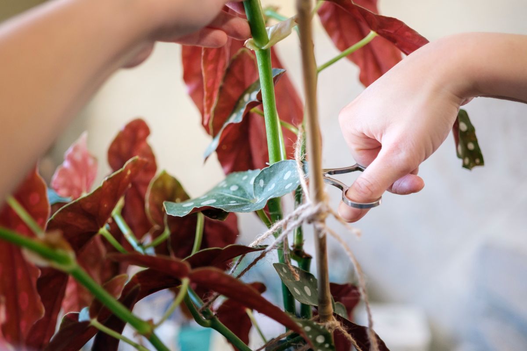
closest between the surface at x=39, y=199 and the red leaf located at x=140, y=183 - The surface at x=39, y=199.
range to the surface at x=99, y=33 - 8.8 in.
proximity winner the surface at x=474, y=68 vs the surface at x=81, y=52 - The surface at x=81, y=52.
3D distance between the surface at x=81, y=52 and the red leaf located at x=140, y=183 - 10.6 in.
